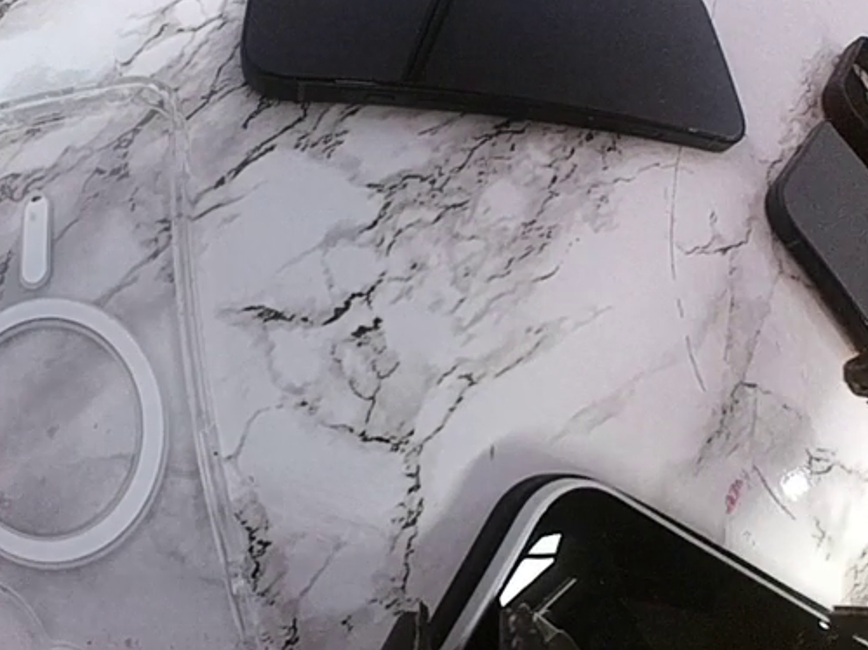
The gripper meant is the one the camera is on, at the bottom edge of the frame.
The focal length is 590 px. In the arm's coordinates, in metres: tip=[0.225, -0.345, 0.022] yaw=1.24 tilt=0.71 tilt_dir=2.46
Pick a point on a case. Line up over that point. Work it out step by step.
Case: at (68, 584)
Going straight down, the gripper lands at: (464, 636)
Error right in the picture ≈ -0.076 m
Error up in the picture ≈ 0.003 m
Picture right, in the arm's axes = (cos(yaw), sin(yaw)) = (cos(1.24), sin(1.24)) = (0.325, 0.946)
Picture up, in the arm's axes = (-sin(yaw), cos(yaw)) = (-0.946, 0.325)
Move = error right · picture right + error up · picture up = -0.076 · (0.325, 0.946) + 0.003 · (-0.946, 0.325) = (-0.028, -0.071) m
Goal = tip + move = (0.225, -0.345) + (-0.028, -0.071) = (0.197, -0.416) m
Length of the move = √((-0.028)² + (-0.071)²) = 0.076 m
Lined up to begin with (within 0.02 m)? 0.076 ≥ 0.02, so no
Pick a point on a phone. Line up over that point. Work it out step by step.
Phone: at (392, 7)
Going straight down, the gripper lands at: (464, 636)
Error right in the picture ≈ -0.012 m
Error up in the picture ≈ 0.143 m
Picture right, in the arm's axes = (cos(yaw), sin(yaw)) = (cos(1.24), sin(1.24)) = (0.325, 0.946)
Picture up, in the arm's axes = (-sin(yaw), cos(yaw)) = (-0.946, 0.325)
Move = error right · picture right + error up · picture up = -0.012 · (0.325, 0.946) + 0.143 · (-0.946, 0.325) = (-0.139, 0.035) m
Goal = tip + move = (0.225, -0.345) + (-0.139, 0.035) = (0.086, -0.310) m
Length of the move = √((-0.139)² + 0.035²) = 0.143 m
Lined up to begin with (within 0.02 m)? 0.143 ≥ 0.02, so no
